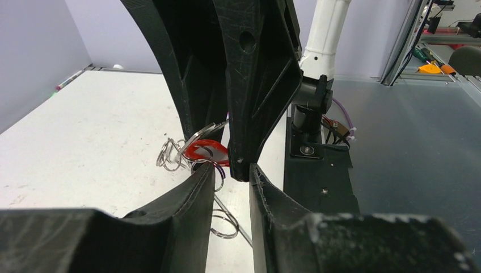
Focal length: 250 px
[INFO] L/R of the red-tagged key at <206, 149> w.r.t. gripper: left
